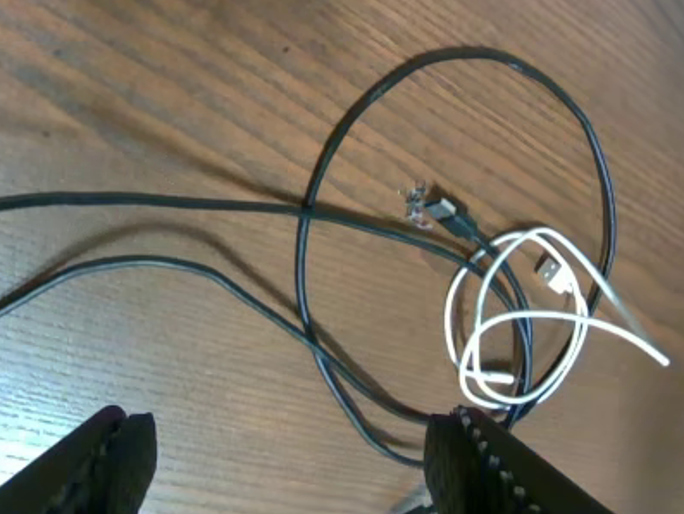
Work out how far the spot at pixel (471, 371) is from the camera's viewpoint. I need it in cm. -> 34.8 centimeters
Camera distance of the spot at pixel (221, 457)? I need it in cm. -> 27.8 centimeters
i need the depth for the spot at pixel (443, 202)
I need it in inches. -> 11.9 inches
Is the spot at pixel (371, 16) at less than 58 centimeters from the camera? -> Yep
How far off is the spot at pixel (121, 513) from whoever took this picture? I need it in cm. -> 7.0 centimeters
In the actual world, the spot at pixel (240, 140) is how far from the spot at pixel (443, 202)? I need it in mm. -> 115 millimeters
